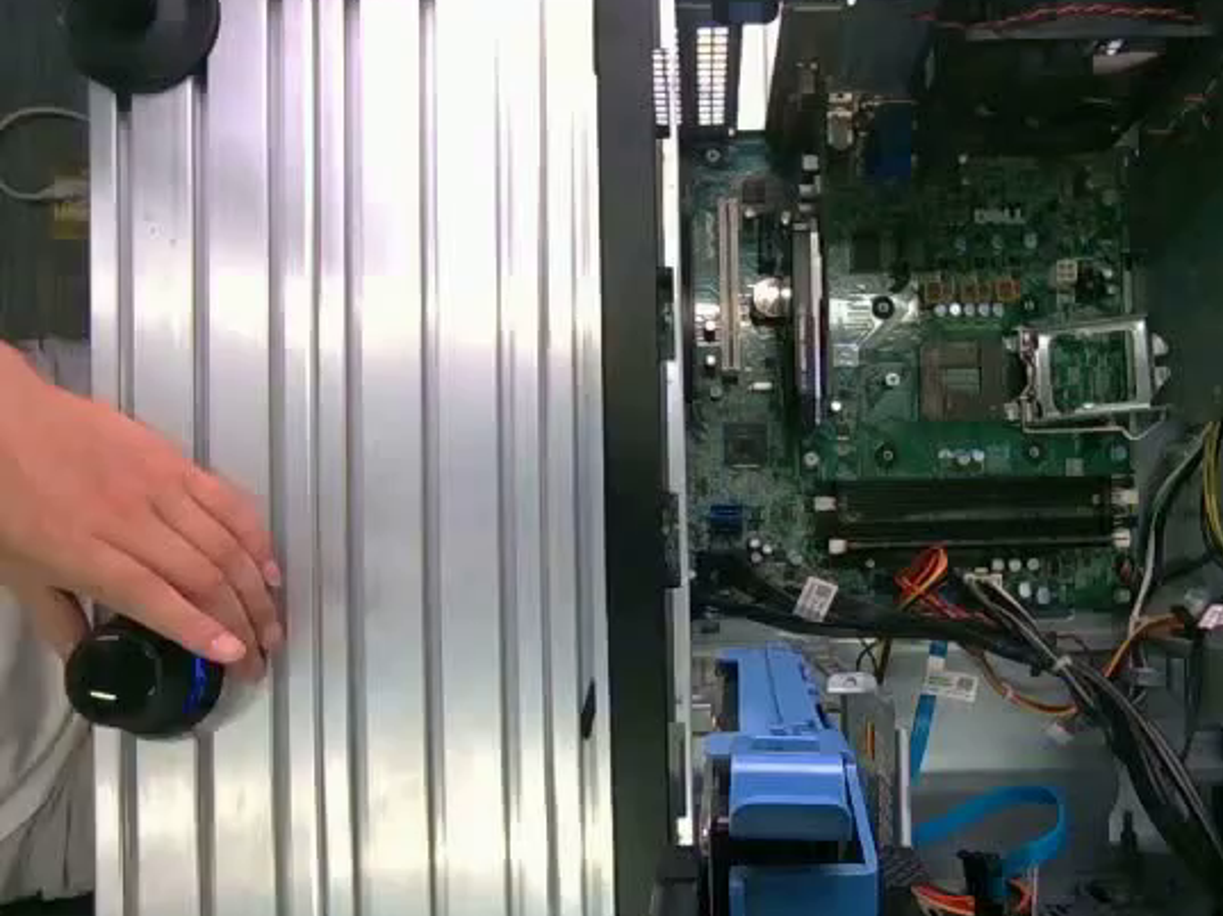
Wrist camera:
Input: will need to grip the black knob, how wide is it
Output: It's about 0.047 m across.
